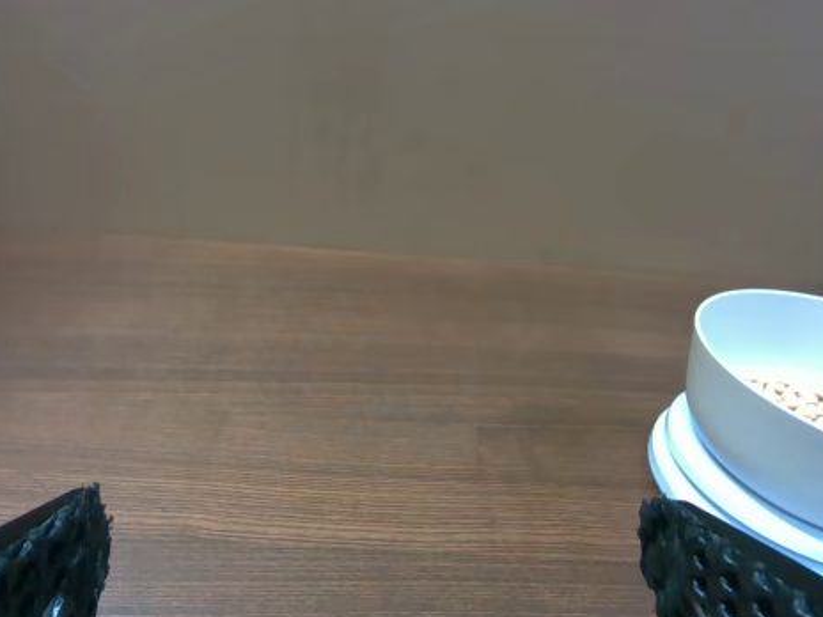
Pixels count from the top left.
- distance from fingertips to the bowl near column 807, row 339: 380mm
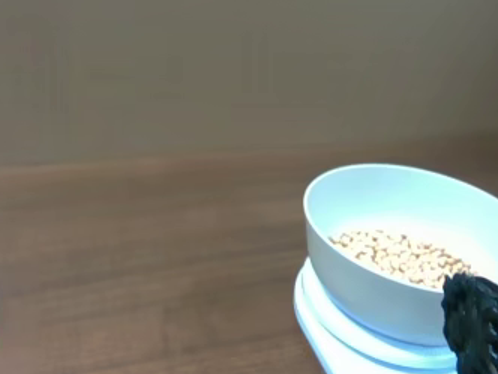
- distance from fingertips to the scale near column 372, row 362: 283mm
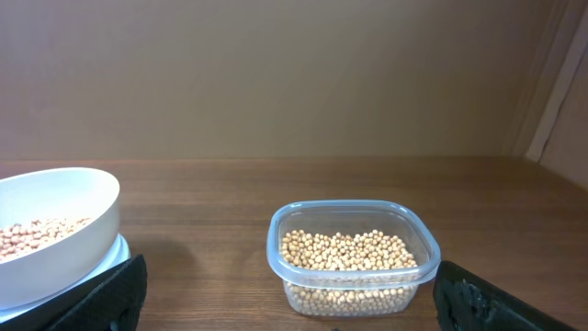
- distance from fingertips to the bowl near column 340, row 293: 192mm
